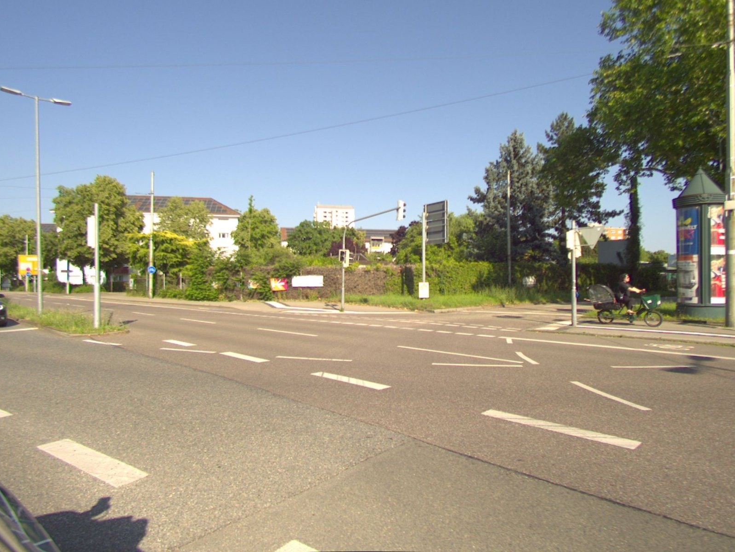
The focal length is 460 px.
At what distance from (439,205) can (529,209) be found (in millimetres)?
15802

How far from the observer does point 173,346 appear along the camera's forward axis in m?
10.5

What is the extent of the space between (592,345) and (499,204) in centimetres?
3193

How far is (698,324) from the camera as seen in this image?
15.3 m

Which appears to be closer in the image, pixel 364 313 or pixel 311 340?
pixel 311 340

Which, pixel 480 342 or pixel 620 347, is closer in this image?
pixel 620 347

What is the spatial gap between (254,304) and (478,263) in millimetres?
17160

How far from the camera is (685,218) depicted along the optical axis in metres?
16.6

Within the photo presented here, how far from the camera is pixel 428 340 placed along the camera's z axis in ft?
37.7

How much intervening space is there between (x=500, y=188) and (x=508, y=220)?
7.35m

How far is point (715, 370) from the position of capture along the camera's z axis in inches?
289

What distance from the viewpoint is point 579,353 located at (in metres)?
9.18

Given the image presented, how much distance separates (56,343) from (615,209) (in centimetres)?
4792

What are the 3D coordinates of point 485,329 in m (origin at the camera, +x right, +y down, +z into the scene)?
(3.80, 1.67, 14.74)

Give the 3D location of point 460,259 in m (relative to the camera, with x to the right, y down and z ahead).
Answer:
(8.12, -1.36, 39.87)

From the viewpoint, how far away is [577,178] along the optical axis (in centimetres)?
2741

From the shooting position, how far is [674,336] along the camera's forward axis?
12451mm

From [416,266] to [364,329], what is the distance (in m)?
19.1

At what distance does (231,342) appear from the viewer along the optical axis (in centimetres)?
1130

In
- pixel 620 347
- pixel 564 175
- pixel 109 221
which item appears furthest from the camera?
pixel 109 221

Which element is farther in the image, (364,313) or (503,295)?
(503,295)

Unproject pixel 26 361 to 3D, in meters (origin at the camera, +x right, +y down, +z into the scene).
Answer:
(-6.53, 1.59, 8.82)

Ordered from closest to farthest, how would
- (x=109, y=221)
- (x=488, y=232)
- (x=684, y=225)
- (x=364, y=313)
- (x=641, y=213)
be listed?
(x=684, y=225) < (x=364, y=313) < (x=488, y=232) < (x=641, y=213) < (x=109, y=221)
